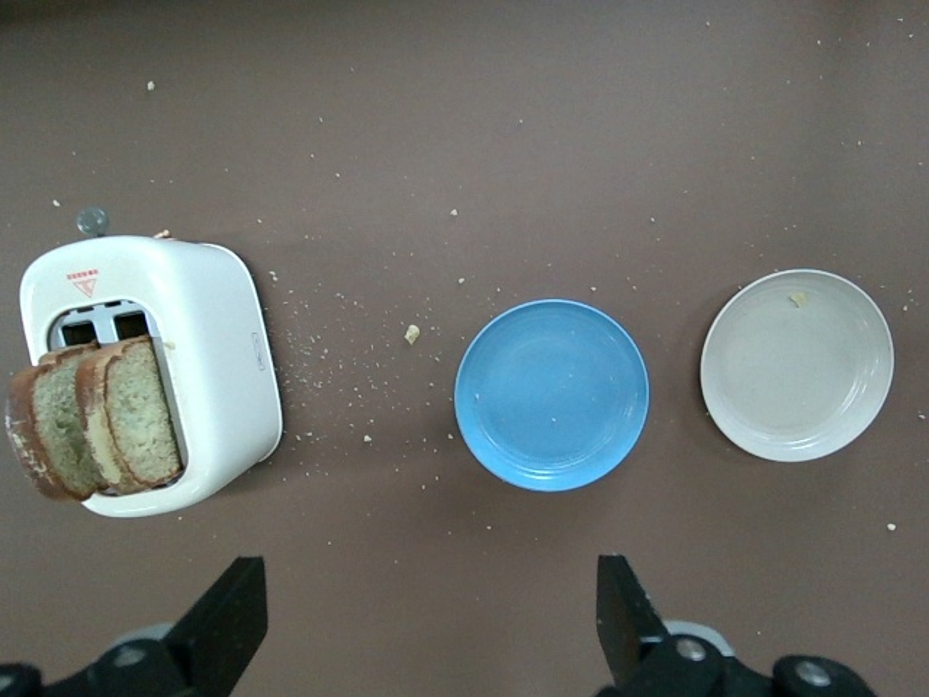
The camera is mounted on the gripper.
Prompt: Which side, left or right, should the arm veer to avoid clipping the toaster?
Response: Right.

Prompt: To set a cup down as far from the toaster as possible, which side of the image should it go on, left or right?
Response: Right.

